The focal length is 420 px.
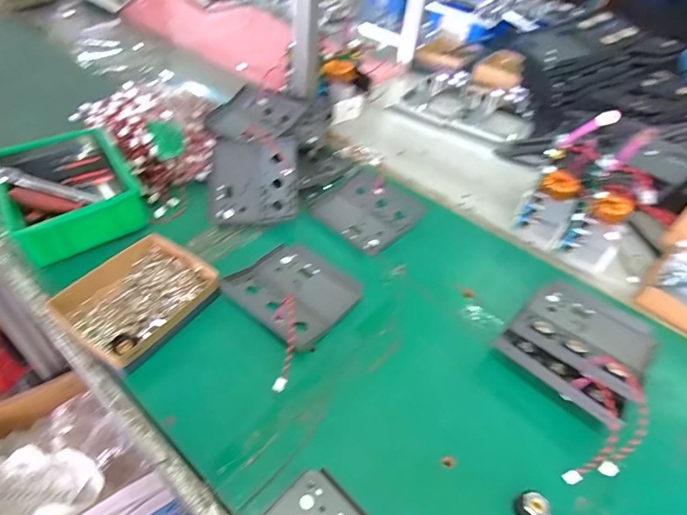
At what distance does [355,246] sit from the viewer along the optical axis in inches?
28.01

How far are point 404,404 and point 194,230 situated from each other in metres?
0.424

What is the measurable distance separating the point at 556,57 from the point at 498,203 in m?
0.524

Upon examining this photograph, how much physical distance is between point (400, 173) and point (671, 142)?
59.4cm

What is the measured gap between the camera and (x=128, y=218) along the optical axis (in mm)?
620

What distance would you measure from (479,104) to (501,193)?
0.384 m

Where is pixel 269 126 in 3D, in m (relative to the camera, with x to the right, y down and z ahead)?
(-0.152, -0.267, 0.851)

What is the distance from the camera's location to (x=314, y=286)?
630 mm

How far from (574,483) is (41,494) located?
820mm

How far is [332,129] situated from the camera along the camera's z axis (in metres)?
0.944

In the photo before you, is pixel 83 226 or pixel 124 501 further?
pixel 124 501

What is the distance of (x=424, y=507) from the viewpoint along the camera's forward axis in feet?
1.473

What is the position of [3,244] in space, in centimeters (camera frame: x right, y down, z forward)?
(-51.0, -1.9, 60.2)

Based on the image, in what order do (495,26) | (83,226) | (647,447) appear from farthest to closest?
(495,26) → (83,226) → (647,447)

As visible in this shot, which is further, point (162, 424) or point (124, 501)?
point (124, 501)

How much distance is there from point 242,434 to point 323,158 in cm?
57.5

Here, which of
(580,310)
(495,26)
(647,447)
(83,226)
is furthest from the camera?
(495,26)

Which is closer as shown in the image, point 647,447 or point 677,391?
point 647,447

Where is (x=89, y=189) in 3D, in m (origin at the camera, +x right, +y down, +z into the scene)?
(-0.410, -0.110, 0.656)

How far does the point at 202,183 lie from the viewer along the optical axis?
74.4cm

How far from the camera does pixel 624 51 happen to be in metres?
1.115

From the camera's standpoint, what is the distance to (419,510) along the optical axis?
0.446 meters

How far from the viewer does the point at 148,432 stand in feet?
1.502
